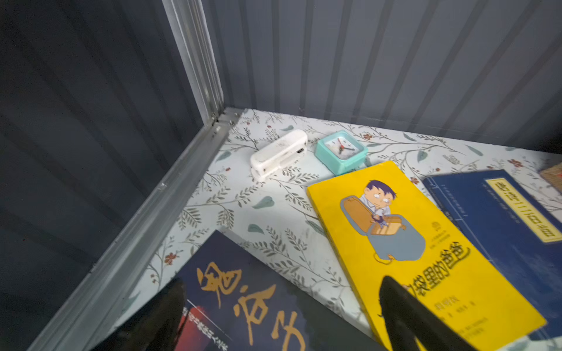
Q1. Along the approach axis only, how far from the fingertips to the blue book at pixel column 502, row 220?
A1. Along where the gripper points, the separation between its tips and the blue book at pixel column 502, row 220 is 14.0 cm.

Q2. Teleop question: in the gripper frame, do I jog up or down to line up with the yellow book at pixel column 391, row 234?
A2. In gripper coordinates, the vertical direction toward the yellow book at pixel column 391, row 234 is down.

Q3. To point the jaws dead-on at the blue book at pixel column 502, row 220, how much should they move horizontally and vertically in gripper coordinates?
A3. In the gripper frame, pointing the fingers straight at the blue book at pixel column 502, row 220 calls for a shift of 28.8 cm right and 7.6 cm down.

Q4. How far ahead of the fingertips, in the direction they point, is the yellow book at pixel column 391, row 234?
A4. Only counting the approach direction, the yellow book at pixel column 391, row 234 is forward of the fingertip plane by 12.0 cm.

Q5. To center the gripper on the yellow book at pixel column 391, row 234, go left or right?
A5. The side of the gripper that the yellow book at pixel column 391, row 234 is on is the right.

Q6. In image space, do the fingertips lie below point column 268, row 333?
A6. No.

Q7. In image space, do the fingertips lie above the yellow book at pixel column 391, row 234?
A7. No.

